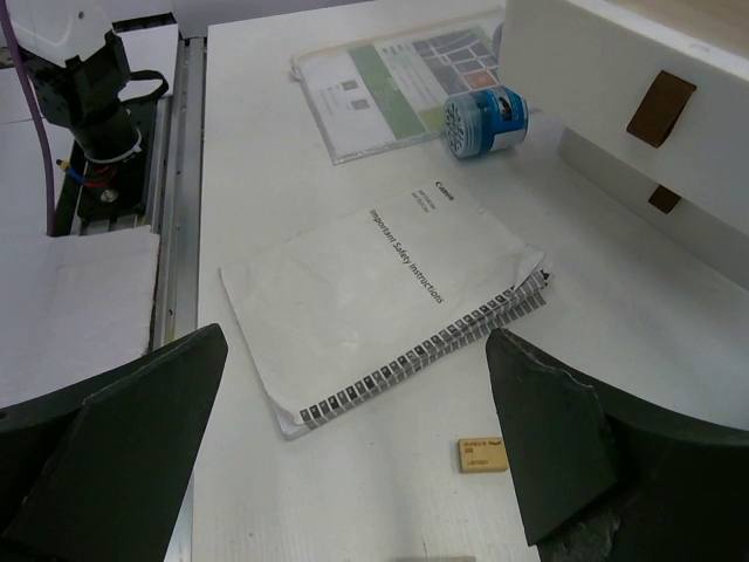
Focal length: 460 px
[request] If the round blue container at (487,120) were pushed a little toward the left edge of the frame, would it get farther from the centre?
[reply] no
[request] With x increasing rightward, is the step dx from the drawer at (586,59) to the image centre positive?
[reply] no
[request] In the picture, is moving to the drawer at (586,59) from the centre a move towards or away from the right edge?
[reply] towards
